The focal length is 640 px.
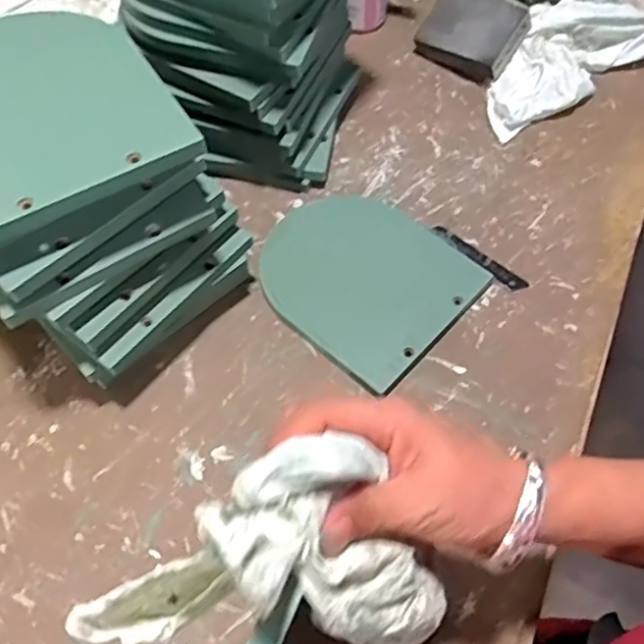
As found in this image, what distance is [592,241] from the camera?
1.879ft

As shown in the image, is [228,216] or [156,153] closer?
[156,153]

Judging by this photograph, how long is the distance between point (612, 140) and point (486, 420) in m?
0.336

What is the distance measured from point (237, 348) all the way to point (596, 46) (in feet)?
1.711

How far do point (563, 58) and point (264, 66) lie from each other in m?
0.350

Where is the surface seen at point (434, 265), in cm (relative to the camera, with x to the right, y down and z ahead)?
(9.8, -4.9, 55.4)

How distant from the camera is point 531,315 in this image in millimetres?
534

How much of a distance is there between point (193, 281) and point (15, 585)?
0.795 feet

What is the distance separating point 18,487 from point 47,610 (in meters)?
0.091

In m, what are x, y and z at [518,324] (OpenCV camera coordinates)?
(0.166, 0.002, 0.530)

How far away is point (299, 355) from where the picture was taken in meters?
0.518

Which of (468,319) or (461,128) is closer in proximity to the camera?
(468,319)

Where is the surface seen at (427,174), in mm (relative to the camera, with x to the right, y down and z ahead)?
(103, -144, 619)

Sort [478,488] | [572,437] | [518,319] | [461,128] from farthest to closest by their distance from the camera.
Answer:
[461,128] → [518,319] → [572,437] → [478,488]

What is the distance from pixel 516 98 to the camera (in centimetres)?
65.4

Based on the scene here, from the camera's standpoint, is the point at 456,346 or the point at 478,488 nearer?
the point at 478,488

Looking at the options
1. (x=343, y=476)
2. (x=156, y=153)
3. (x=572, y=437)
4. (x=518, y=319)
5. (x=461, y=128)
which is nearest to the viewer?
(x=343, y=476)

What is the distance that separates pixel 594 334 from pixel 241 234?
0.994 feet

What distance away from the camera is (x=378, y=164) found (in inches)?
24.82

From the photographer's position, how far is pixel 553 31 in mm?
683

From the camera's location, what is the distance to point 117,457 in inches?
18.89

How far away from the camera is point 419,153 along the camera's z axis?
636mm

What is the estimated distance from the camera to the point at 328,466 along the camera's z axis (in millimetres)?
252
